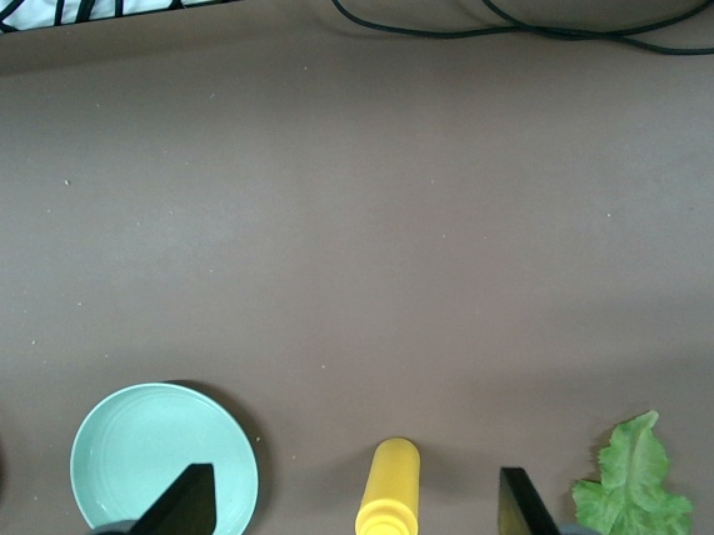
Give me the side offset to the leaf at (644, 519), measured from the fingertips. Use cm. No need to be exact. It's 26 cm to the right.
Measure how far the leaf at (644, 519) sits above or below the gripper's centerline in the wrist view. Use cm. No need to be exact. 19 cm down relative to the gripper axis.
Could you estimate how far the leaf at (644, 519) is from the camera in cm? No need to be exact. Around 48 cm.
